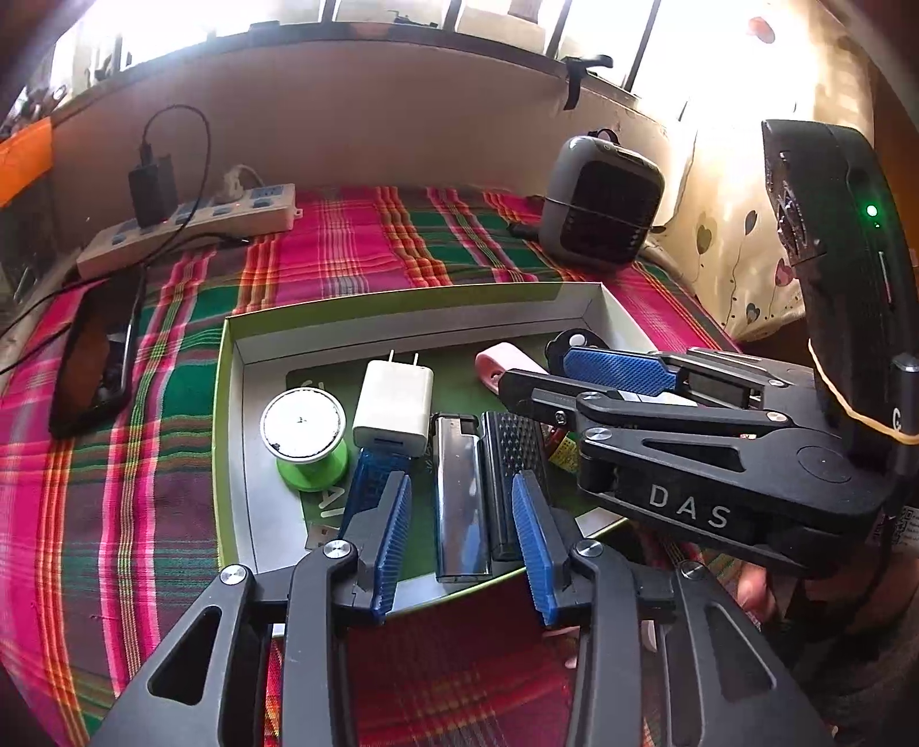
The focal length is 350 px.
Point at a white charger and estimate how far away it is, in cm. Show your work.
Position in the image: (394, 403)
Edge pixels: (359, 395), (430, 408)
Size in the image = √((430 − 359)² + (408 − 395)²) = 72 px
True size ≈ 3.2 cm
Depth = focal length × true size / size in the image = 350 × 3.2 / 72 = 15.6 cm
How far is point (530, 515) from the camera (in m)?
0.09
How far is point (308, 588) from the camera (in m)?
0.06
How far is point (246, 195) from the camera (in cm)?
27.1
